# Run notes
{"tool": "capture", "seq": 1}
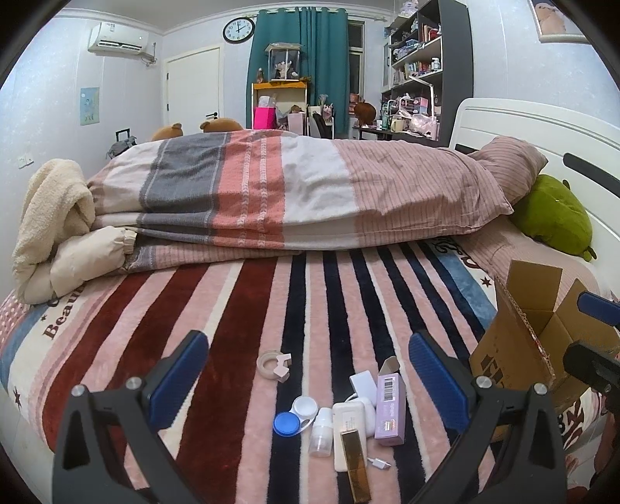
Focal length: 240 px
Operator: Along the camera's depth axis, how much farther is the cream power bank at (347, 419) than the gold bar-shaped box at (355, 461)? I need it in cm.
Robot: 3.6 centimetres
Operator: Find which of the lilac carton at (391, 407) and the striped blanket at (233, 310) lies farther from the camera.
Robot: the striped blanket
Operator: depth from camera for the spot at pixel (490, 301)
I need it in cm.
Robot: 39.8 centimetres
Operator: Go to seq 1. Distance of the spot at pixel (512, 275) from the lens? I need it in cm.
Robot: 22.6 centimetres
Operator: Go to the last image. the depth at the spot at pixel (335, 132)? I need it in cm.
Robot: 245.4 centimetres
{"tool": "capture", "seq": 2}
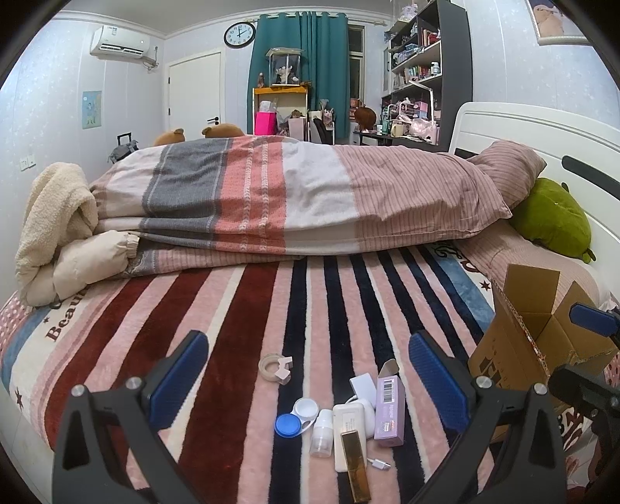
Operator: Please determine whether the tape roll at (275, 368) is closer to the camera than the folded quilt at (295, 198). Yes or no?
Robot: yes
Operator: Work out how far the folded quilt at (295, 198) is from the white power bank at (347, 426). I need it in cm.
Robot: 45.5 centimetres
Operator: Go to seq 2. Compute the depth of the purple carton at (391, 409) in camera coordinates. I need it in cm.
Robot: 21.5 centimetres
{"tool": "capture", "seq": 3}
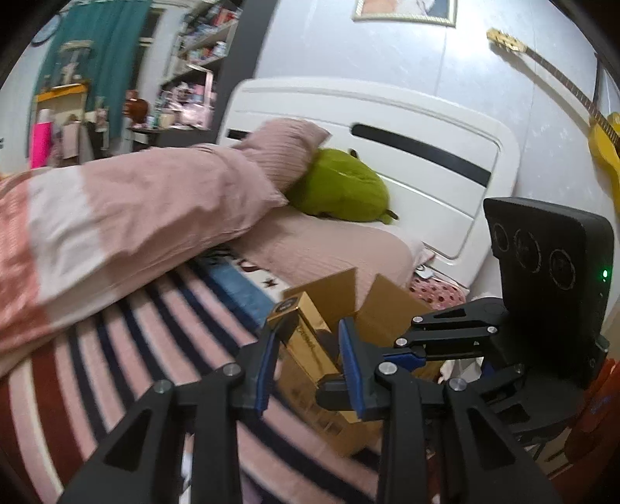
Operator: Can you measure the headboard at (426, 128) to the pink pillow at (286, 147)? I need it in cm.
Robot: 47.2 centimetres
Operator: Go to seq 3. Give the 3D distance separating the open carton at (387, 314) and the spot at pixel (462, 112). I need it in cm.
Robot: 71.5 centimetres
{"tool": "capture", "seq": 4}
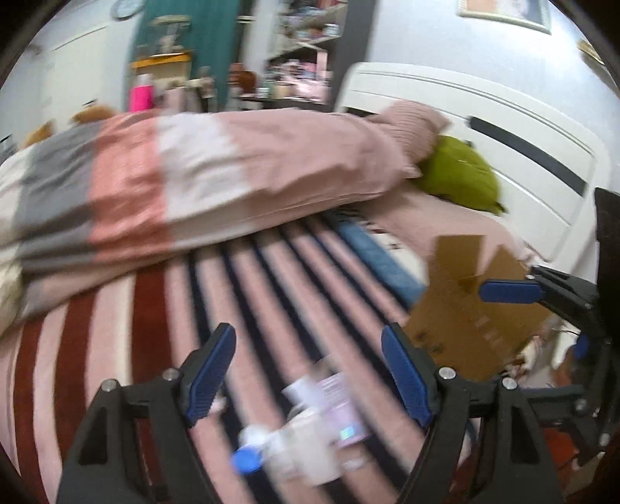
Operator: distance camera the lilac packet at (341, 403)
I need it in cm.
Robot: 22.2 centimetres
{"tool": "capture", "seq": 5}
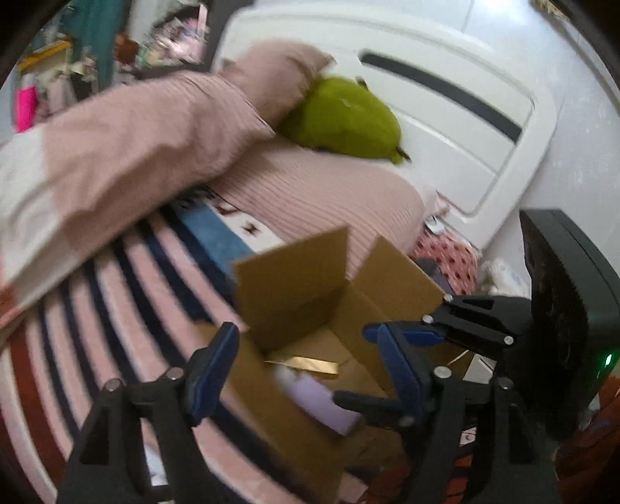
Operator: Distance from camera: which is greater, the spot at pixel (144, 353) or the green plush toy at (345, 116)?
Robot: the green plush toy at (345, 116)
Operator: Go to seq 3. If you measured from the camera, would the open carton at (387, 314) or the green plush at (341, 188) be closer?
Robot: the open carton
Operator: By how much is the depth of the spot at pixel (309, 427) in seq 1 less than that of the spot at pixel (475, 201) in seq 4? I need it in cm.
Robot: 36.4 centimetres
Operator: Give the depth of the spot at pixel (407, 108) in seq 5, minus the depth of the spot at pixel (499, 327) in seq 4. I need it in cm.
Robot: 24.5 centimetres
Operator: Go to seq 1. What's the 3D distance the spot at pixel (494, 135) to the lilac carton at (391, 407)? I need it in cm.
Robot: 127.2 centimetres
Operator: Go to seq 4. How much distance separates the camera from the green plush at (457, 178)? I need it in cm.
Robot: 58.4 centimetres
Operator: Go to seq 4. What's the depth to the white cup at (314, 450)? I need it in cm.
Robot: 18.2 centimetres
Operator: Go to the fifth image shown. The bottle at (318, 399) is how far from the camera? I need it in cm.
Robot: 24.2 centimetres
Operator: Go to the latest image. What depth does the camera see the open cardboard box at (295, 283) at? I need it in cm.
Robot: 22.2 centimetres
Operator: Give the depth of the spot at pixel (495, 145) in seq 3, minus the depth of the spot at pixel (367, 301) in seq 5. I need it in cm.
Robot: 23.9 centimetres
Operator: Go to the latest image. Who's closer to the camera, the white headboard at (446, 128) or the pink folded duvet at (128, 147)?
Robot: the pink folded duvet
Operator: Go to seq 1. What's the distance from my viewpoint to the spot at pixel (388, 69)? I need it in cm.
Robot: 185.4 centimetres
